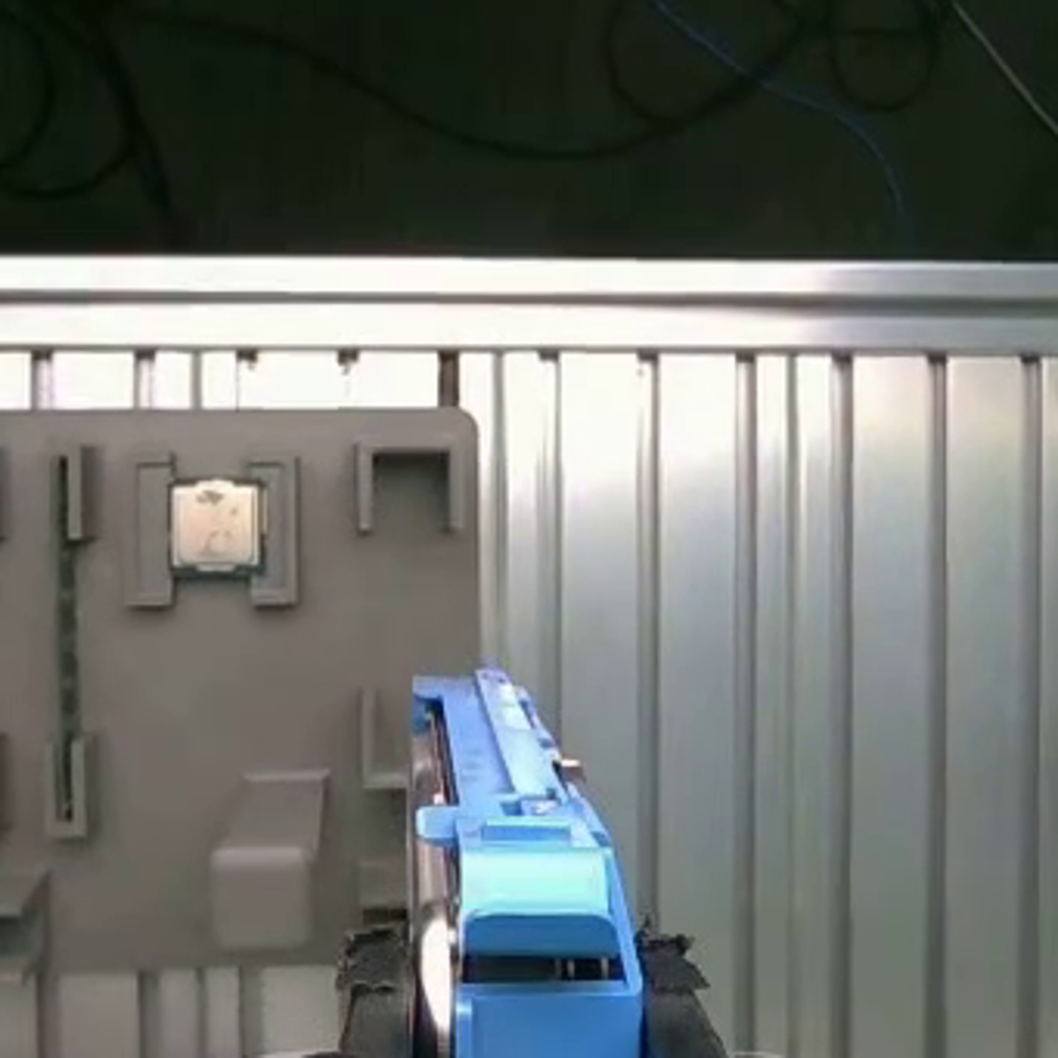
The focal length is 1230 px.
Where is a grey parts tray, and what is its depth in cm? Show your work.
Position in the image: (193, 606)
Opposite edges: (206, 414), (206, 963)
Apparent size = 963 - 414 = 549 px
Actual size ~ 21.2 cm
Distance from the camera = focal length * actual size / apparent size = 1230 * 21.2 / 549 = 47.5 cm
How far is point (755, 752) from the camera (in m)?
0.492
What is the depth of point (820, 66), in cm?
133.7
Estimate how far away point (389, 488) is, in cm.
47.3
